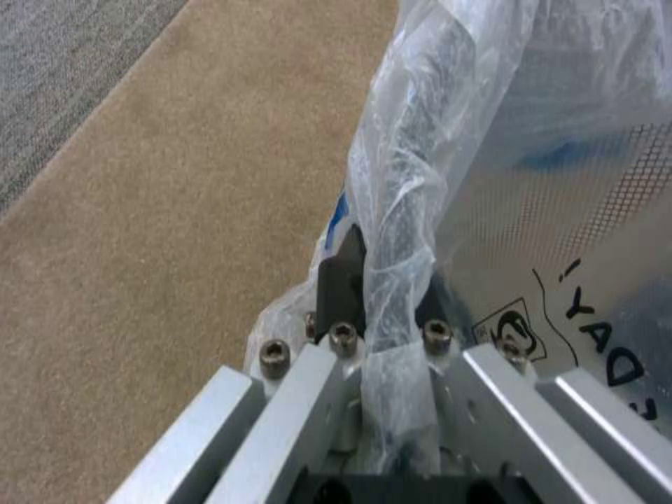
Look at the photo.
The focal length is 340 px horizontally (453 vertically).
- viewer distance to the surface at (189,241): 15.4 in
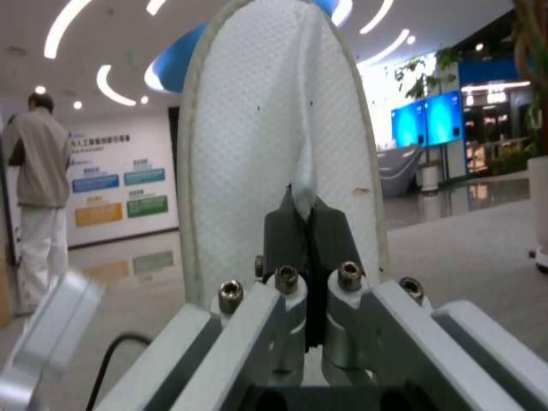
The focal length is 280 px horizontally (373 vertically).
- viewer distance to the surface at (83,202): 221.5 in
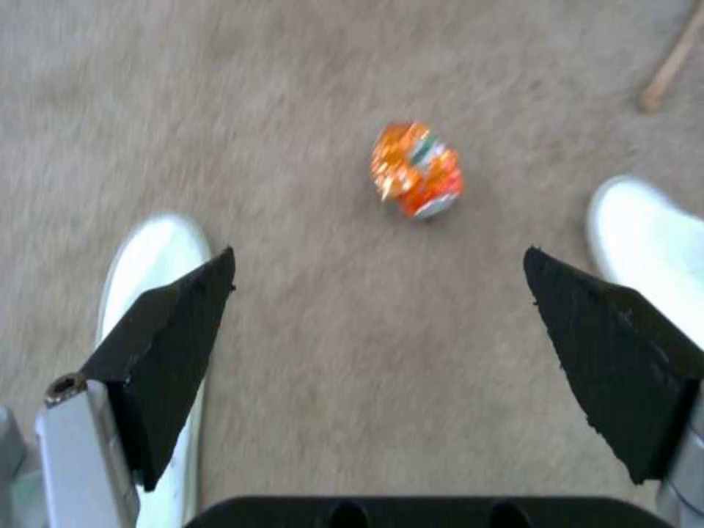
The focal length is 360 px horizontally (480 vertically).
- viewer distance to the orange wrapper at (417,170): 13.4 in
